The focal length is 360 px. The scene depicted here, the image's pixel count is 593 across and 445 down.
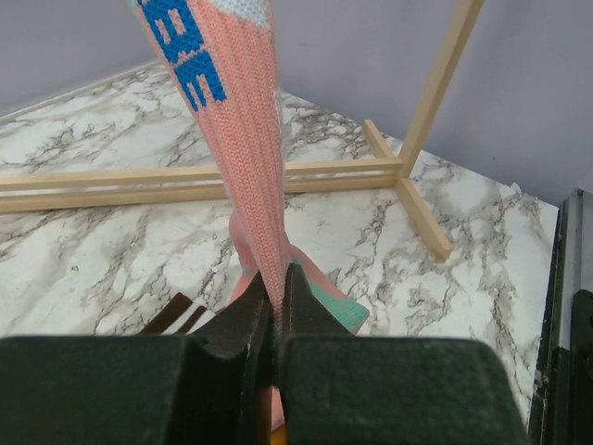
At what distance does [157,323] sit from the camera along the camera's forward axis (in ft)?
1.030

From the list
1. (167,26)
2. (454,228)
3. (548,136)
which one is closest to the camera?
(167,26)

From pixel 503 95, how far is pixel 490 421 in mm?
596

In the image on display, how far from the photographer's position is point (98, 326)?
314 mm

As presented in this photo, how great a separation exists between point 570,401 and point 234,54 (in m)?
0.398

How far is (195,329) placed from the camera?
31.5 centimetres

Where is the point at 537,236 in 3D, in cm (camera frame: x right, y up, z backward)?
(31.1, -1.3, -46.9)

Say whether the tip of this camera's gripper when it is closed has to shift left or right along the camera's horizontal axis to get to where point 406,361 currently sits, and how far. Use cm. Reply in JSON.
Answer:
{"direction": "right", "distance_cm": 1.6}

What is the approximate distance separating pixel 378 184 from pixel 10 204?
428mm

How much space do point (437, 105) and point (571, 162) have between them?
26.9 cm

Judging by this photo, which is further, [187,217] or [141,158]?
[141,158]

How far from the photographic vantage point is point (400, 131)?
0.625 meters

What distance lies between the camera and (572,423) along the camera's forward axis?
11.96 inches

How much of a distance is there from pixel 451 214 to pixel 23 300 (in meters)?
0.482

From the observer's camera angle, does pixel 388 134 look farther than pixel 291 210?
Yes

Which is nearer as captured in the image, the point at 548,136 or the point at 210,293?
the point at 210,293

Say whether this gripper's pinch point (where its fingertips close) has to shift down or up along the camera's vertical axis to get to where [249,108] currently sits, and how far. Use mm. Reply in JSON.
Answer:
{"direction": "up", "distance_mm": 48}

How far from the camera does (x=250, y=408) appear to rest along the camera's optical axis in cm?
6.5

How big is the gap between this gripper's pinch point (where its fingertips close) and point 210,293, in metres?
0.222

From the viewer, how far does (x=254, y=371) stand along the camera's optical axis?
71 millimetres

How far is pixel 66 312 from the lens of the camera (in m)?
0.318

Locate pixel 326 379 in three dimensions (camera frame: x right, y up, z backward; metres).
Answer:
(0.002, -0.013, -0.031)

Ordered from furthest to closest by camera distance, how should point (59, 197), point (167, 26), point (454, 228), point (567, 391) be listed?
point (454, 228), point (59, 197), point (567, 391), point (167, 26)

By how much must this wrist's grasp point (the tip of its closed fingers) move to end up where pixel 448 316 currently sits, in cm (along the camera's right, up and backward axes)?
(15.8, -7.2, -21.8)

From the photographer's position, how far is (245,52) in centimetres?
8.4

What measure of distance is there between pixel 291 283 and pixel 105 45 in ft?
2.172

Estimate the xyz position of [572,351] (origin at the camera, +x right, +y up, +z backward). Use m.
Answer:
(0.269, -0.123, -0.354)
